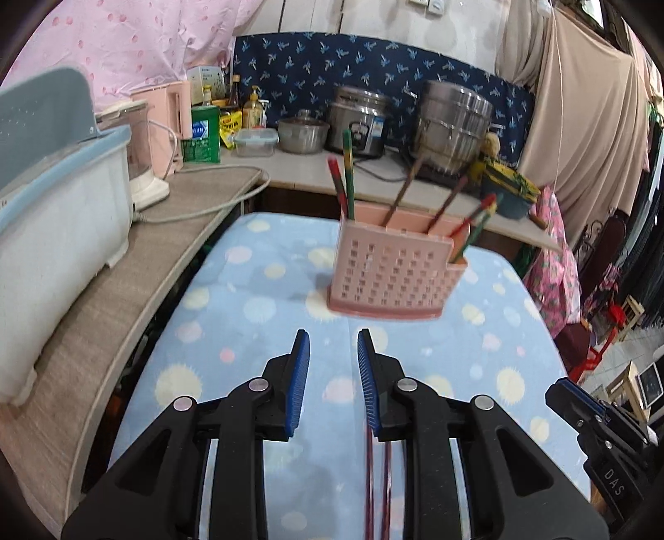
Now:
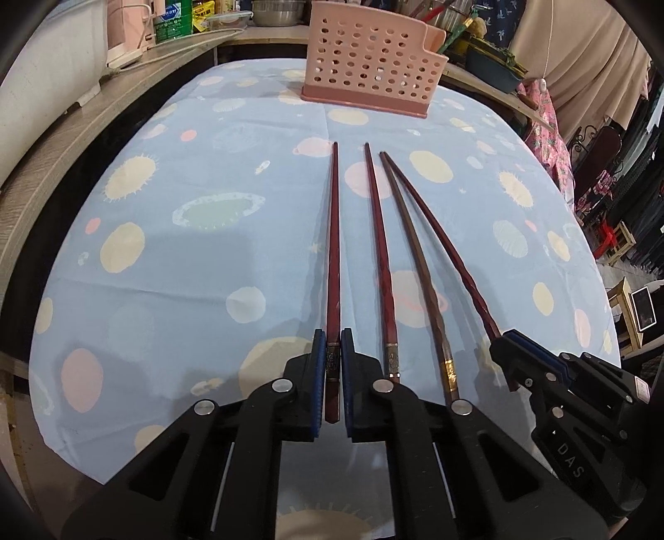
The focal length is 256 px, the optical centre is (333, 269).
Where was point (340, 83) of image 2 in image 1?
[364, 300]
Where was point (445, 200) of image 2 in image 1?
hidden
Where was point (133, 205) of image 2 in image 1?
hidden
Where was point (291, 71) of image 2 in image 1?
[317, 250]
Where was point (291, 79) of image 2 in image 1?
[317, 269]
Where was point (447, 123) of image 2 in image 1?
[459, 319]
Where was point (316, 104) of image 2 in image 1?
[342, 318]
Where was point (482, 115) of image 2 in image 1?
[494, 279]
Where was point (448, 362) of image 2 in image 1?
out of view
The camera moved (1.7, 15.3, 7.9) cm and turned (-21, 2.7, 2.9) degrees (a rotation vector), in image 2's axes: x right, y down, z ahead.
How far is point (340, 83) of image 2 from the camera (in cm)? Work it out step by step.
Same point in image 1: (364, 300)
Lens distortion: too large to triangulate
Depth: about 26.8 cm
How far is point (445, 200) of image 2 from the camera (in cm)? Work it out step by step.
Same point in image 1: hidden, so can't triangulate
Depth: about 22.0 cm
